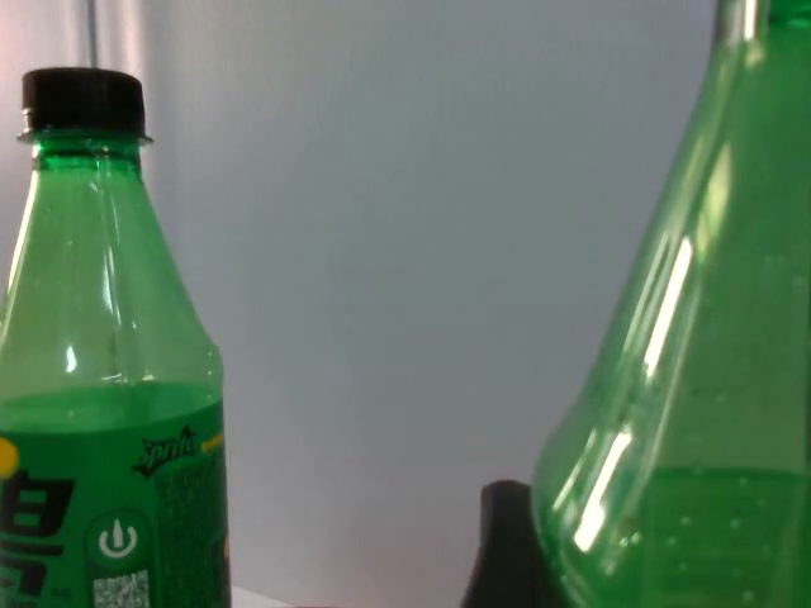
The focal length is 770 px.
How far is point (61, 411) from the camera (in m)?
0.180
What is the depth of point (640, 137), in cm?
29.2
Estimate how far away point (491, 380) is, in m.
0.342
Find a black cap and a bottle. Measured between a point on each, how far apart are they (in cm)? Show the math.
Black cap: at (63, 98), depth: about 18.7 cm
Bottle: at (114, 518), depth: about 18.1 cm
Difference across the image: about 10.1 cm
Depth difference = 18.7 - 18.1 = 0.6 cm
Total distance = sqrt(difference across the image^2 + depth difference^2) = sqrt(10.1^2 + 0.6^2) = 10.1 cm
